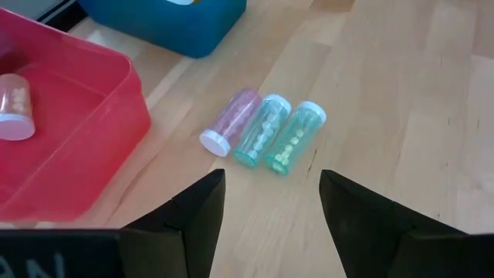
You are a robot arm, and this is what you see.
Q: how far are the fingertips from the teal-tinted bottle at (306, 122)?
The teal-tinted bottle at (306, 122) sits 11.4 centimeters from the gripper's fingertips.

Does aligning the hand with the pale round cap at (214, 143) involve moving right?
nope

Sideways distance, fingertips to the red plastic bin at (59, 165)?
The horizontal offset in the image from the tool tip to the red plastic bin is 12.3 centimeters left.

